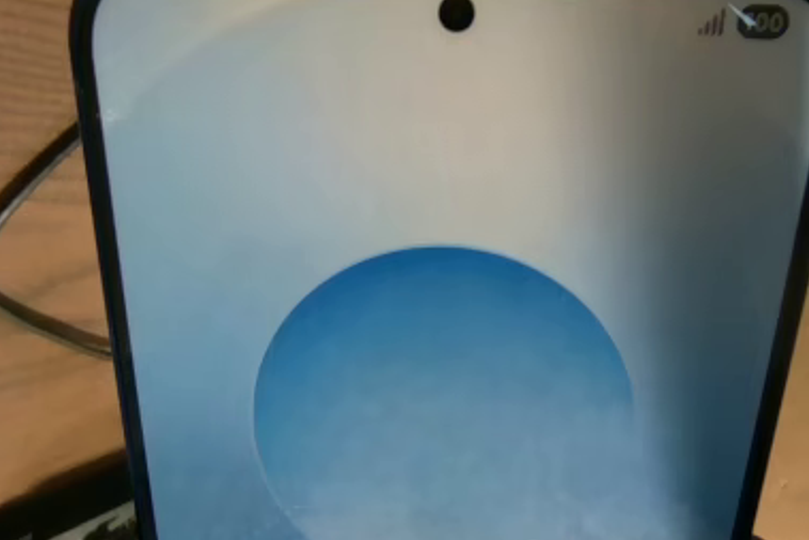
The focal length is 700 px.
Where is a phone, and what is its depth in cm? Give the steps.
Pixel: (459, 167)
Endpoints: (112, 327), (793, 336)
Size in pixels = √((793 − 112)² + (336 − 327)²) = 681 px
Real size ≈ 7.2 cm
Depth = focal length × real size / size in pixels = 700 × 7.2 / 681 = 7.4 cm
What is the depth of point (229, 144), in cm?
6.8
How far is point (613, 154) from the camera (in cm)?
6.7
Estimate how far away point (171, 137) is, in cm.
6.8
